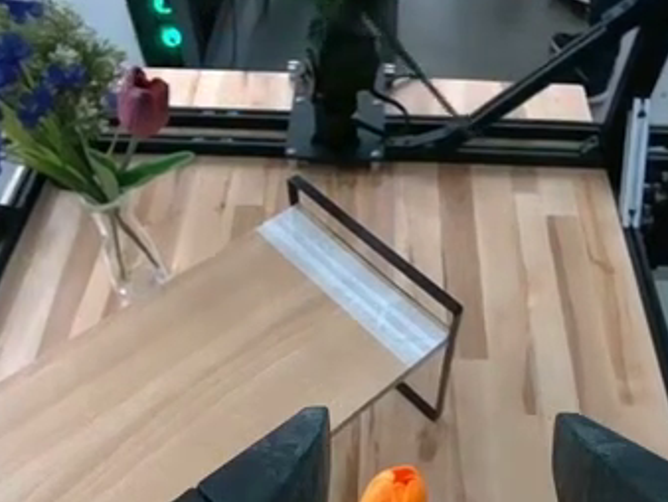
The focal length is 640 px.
**Suppose a cable pulls the dark red bloom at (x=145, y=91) and the vase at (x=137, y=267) toward the lens at the same speed. Does the dark red bloom arrive first?
A) no B) yes**
B

**If the vase and the dark red bloom swapped places, would the vase look bigger to the camera afterward?
A) yes B) no**
A

**Trimming the picture strip by strip from its bottom, does the dark red bloom survive longer than the vase?
A) no B) yes**
B

**Which image direction, right or left, takes a centred tool toward the vase?
A) left B) right**
A

